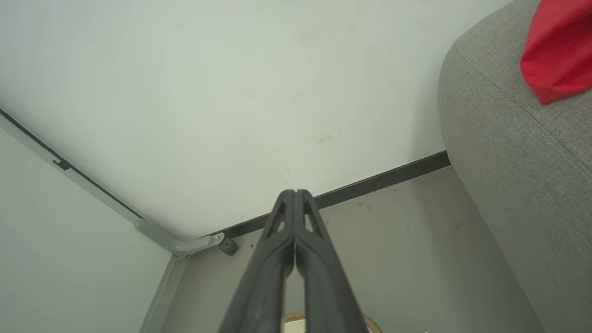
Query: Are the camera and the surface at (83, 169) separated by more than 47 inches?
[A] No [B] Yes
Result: A
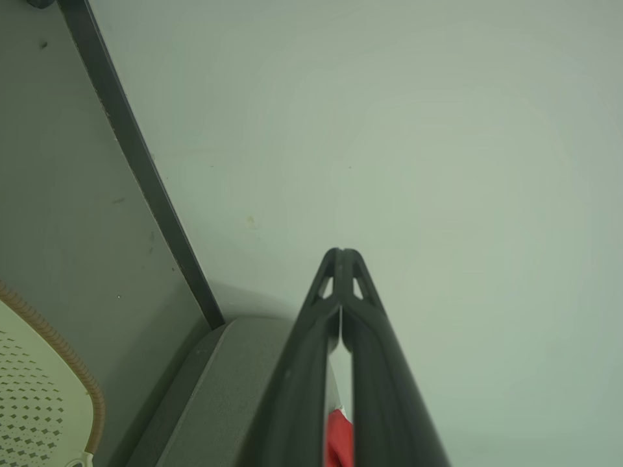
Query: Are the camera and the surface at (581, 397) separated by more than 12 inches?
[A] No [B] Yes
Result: B
